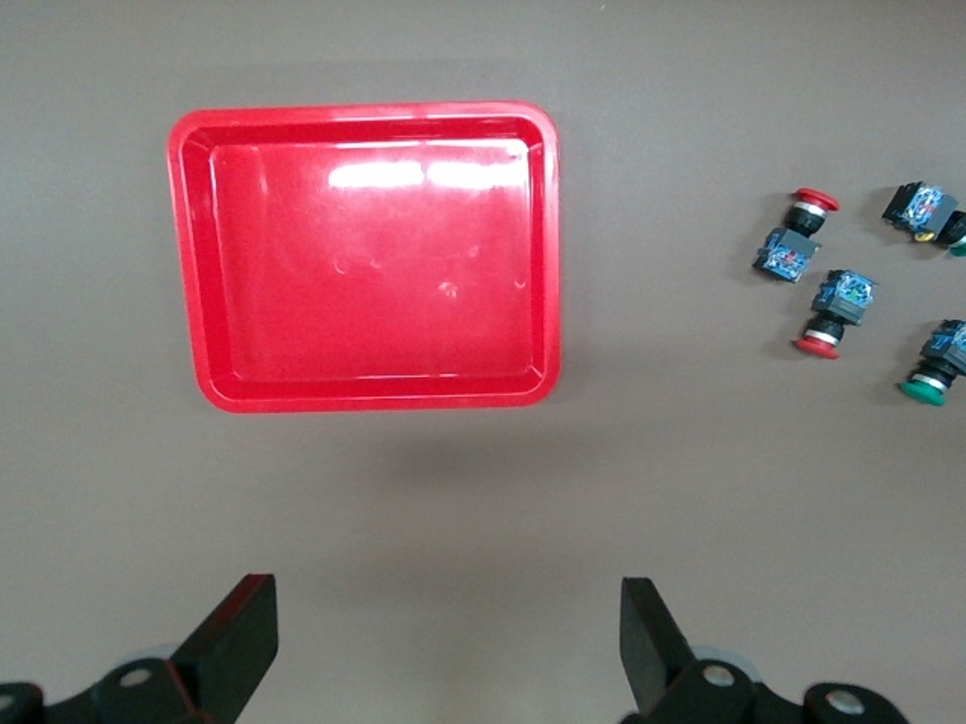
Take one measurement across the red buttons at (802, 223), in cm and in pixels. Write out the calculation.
Real size ~ 8.0 cm
Opposite edges: (773, 275), (821, 191)
Size in the image = sqrt((821 - 773)**2 + (275 - 191)**2) = 97 px
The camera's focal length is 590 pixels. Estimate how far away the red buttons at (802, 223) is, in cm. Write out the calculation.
Distance = focal length * real size / size in the image = 590 * 8.0 / 97 = 48.7 cm
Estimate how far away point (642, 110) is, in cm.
51.3
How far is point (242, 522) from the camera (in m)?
0.592
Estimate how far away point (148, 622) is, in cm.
61.6
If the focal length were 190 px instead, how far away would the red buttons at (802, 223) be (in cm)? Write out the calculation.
Distance = focal length * real size / size in the image = 190 * 8.0 / 97 = 15.7 cm
